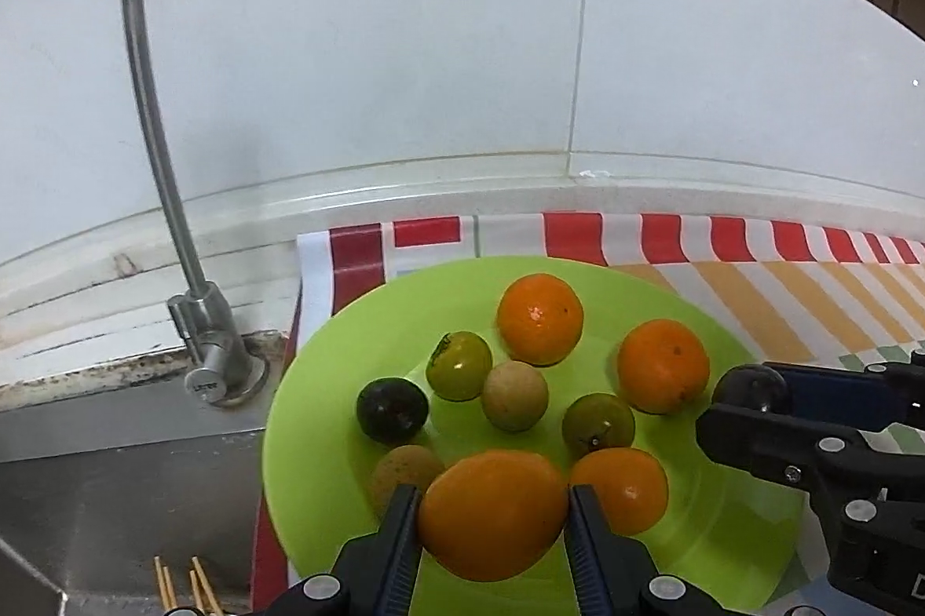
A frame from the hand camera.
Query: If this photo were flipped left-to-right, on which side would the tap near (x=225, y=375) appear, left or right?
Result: right
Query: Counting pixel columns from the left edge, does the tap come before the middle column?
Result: yes
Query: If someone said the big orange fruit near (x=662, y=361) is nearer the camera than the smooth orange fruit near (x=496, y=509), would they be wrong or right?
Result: wrong
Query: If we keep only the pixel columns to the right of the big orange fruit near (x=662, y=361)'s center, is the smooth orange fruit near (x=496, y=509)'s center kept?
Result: no
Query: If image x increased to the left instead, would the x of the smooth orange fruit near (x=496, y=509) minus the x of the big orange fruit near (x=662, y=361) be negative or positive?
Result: positive
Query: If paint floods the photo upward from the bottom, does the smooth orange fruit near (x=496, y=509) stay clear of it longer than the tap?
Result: no
